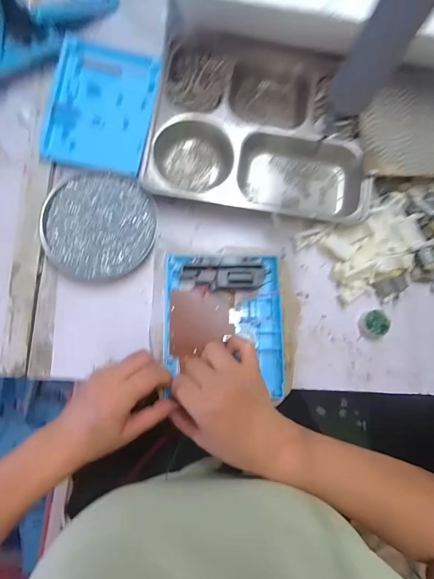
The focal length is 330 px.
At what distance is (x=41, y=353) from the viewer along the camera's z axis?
400 millimetres

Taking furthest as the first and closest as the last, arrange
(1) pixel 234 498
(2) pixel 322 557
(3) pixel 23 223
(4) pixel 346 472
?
(3) pixel 23 223
(4) pixel 346 472
(1) pixel 234 498
(2) pixel 322 557

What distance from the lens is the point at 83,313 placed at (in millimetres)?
414

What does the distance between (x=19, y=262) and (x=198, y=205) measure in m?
0.233

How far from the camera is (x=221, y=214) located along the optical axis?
44.1cm

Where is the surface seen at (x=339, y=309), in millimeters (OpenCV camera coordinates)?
(157, 26, 430)

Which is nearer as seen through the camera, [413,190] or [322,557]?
[322,557]

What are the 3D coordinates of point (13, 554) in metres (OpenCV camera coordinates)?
(-0.227, 0.295, 0.372)

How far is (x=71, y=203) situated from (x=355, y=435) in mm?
1091

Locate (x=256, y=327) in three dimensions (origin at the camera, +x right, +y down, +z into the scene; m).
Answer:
(0.045, 0.044, 0.386)

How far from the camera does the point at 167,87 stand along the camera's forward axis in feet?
1.374

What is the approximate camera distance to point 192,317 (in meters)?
0.382

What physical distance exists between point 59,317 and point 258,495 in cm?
29.7

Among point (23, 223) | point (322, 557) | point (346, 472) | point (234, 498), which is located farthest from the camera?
point (23, 223)

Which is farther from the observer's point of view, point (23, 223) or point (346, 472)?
point (23, 223)

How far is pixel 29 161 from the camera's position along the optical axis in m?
0.425

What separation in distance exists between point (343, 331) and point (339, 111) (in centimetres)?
26.1

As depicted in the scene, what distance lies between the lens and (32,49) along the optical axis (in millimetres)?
414

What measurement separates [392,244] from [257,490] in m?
0.333

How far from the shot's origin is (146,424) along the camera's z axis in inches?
13.38

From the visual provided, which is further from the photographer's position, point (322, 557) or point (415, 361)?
point (415, 361)

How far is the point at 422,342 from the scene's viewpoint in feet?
1.419

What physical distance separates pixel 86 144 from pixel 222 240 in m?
0.215
